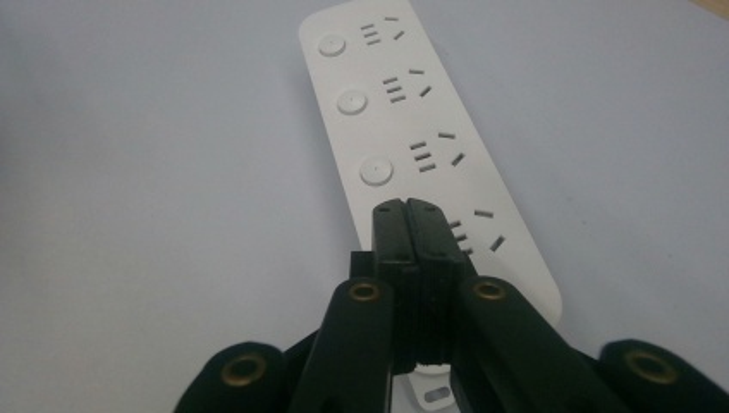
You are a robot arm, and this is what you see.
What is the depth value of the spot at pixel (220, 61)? 25.5 centimeters
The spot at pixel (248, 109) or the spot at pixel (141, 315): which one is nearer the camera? the spot at pixel (141, 315)
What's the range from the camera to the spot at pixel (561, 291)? 16.8 centimeters
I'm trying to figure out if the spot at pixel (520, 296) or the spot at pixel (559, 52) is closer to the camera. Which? the spot at pixel (520, 296)
